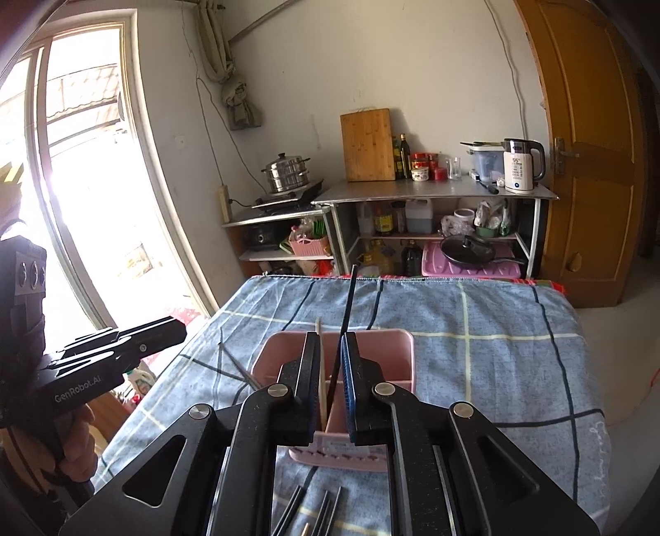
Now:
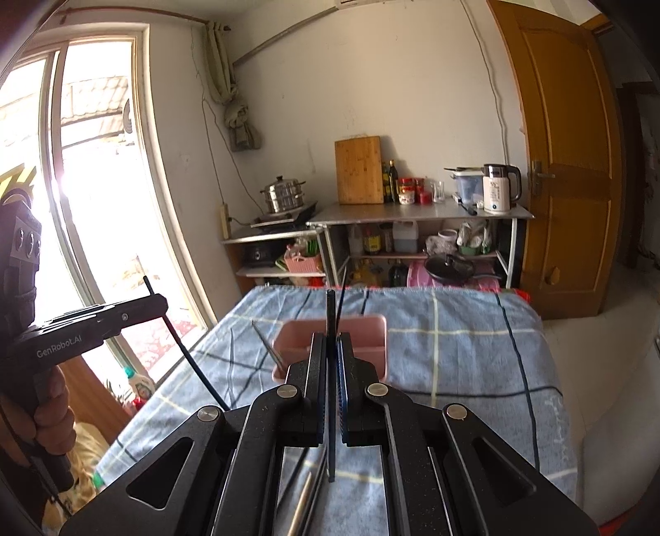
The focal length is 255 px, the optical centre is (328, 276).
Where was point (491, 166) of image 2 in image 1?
[512, 141]
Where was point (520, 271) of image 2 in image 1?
[541, 256]
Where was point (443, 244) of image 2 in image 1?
[460, 224]
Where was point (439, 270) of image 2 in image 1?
[456, 253]
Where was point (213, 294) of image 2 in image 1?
[214, 280]
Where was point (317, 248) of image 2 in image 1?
[324, 229]
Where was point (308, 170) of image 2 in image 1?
[312, 146]
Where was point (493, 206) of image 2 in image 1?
[515, 185]
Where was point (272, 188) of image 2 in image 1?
[274, 166]
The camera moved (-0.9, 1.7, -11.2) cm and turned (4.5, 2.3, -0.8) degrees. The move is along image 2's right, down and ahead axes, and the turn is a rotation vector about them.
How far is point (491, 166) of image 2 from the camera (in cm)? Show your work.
In image 1: (512, 141)
Lens distortion: too large to triangulate
Depth: about 92.2 cm
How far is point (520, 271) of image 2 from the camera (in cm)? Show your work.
In image 1: (541, 256)
Lens distortion: too large to triangulate
Depth: about 115.6 cm
